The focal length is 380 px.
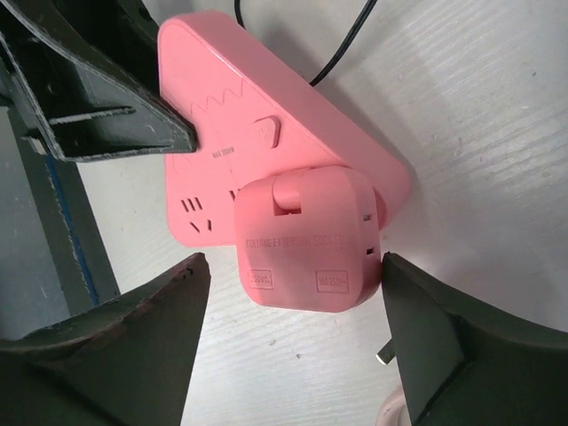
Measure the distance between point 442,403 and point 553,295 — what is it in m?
0.10

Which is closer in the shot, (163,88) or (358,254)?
(358,254)

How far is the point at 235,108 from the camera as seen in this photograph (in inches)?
6.79

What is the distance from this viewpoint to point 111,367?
0.240 feet

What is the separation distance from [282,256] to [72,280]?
1.209 feet

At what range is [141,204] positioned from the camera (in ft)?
1.06

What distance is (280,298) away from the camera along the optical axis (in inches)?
6.12

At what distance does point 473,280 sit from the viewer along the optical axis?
0.546 ft

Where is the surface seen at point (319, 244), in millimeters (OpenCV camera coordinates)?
(13, 12, 143)

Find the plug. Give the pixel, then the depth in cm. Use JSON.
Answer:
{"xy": [308, 240], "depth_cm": 14.5}

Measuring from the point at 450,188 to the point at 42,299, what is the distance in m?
0.52

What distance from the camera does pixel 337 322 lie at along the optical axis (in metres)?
0.21

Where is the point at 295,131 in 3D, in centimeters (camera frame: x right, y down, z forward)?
(0.5, -3.3, 15.8)

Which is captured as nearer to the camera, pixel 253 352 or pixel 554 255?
pixel 554 255

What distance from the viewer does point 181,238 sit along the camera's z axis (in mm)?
237

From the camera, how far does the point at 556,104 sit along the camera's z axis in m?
0.14

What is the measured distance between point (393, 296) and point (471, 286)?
0.06 meters

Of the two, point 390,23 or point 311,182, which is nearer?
point 311,182
